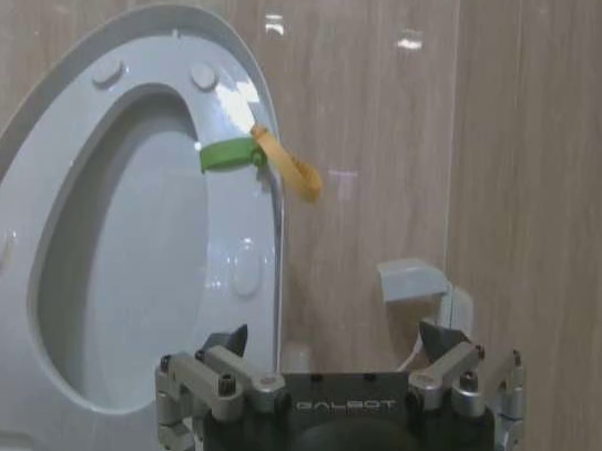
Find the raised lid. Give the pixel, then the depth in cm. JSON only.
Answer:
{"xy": [120, 274], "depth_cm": 47.1}

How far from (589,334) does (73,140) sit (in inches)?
23.75

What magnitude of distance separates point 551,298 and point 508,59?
1.003 feet

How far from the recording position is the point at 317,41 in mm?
721

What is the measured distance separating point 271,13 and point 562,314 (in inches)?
25.15

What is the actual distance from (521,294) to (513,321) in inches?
1.26

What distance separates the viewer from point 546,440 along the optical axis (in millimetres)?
372

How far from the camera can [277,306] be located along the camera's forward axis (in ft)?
1.161

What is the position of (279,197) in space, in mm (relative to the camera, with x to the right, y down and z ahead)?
(-22, -22, 387)

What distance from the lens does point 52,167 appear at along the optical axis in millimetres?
459

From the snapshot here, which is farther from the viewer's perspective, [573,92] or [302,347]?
[302,347]

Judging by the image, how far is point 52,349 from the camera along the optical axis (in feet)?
1.475

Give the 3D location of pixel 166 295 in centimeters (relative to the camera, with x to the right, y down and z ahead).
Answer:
(-16.8, 6.6, 46.0)

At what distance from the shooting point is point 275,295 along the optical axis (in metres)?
0.356

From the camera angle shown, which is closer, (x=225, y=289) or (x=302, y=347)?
(x=225, y=289)

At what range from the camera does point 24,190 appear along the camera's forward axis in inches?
17.84

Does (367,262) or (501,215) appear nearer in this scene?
(501,215)

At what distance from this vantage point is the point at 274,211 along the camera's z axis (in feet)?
1.260
